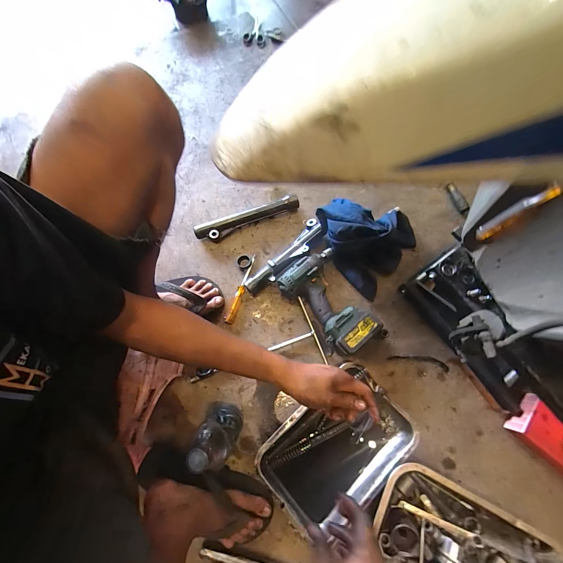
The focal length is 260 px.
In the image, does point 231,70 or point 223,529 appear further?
point 231,70

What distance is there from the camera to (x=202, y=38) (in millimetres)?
1047

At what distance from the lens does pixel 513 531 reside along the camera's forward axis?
1.713 ft

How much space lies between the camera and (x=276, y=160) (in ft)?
0.473

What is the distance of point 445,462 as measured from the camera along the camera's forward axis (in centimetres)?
58.0

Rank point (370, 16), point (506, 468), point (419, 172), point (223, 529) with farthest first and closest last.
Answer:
point (506, 468)
point (223, 529)
point (370, 16)
point (419, 172)

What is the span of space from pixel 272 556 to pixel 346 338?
45.0cm

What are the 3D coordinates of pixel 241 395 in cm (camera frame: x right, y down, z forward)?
(-9.3, 26.2, 60.6)

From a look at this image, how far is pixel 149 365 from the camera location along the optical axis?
0.496m

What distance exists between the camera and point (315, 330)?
65.4cm

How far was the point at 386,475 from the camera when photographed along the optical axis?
526 mm

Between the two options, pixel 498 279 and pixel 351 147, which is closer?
pixel 351 147

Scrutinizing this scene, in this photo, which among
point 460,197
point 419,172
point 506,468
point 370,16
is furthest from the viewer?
point 460,197

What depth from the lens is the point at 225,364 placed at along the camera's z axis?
0.376 m

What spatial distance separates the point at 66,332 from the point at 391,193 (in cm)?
82.6

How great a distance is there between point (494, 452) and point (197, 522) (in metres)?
0.641

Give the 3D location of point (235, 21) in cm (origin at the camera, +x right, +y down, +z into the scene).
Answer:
(-16.8, -94.9, 96.4)

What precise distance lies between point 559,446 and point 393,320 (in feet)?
1.336

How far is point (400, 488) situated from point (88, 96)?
77.9 centimetres

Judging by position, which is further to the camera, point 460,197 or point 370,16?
point 460,197

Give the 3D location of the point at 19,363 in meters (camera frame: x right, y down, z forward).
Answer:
(-0.231, 0.072, 0.233)

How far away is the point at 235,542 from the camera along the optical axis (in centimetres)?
50.5

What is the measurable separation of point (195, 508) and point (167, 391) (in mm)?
235
